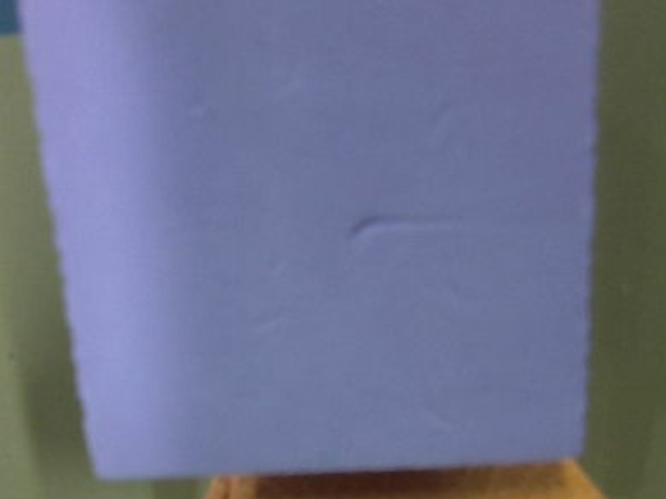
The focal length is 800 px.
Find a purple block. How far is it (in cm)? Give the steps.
Location: (318, 154)
Endpoints: (55, 217), (590, 198)
Apparent size = √((590 - 55)² + (217 - 198)²) = 535 px
True size ≈ 6.0 cm
Depth = focal length · true size / apparent size = 800 · 6.0 / 535 = 9.0 cm
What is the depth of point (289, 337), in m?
0.093
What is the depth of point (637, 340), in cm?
15.8
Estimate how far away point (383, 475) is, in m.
0.124
